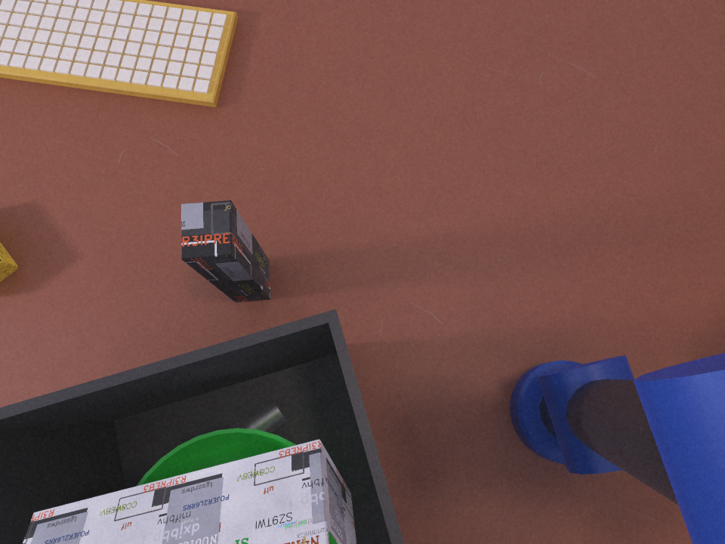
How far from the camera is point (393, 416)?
1.777ft

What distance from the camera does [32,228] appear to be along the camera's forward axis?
59.1cm

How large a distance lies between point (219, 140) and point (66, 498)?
1.321 feet

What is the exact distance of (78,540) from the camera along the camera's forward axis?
304 millimetres

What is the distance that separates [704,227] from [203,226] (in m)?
0.555

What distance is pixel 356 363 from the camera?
555mm

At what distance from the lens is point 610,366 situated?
1.395 ft

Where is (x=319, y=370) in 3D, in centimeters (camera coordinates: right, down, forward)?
(-4.6, 10.5, 55.0)

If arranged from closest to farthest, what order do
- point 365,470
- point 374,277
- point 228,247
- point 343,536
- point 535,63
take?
point 343,536 → point 228,247 → point 365,470 → point 374,277 → point 535,63

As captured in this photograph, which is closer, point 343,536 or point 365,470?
point 343,536

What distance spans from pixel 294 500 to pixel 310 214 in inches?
14.38

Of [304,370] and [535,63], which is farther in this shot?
[535,63]

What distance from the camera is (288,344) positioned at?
0.385m

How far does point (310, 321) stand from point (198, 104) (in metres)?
0.404

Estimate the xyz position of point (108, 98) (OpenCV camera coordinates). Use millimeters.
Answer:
(-312, -213, 632)

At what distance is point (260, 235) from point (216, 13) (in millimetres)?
292

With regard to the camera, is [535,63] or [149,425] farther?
[535,63]

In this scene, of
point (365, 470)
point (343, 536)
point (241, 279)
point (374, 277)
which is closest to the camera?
point (343, 536)

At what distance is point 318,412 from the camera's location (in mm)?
539

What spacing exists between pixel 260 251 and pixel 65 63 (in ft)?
1.178

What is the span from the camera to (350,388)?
1.096 feet

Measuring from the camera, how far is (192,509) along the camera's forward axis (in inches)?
11.81

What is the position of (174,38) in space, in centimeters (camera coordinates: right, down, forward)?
(-23.2, -28.9, 63.7)
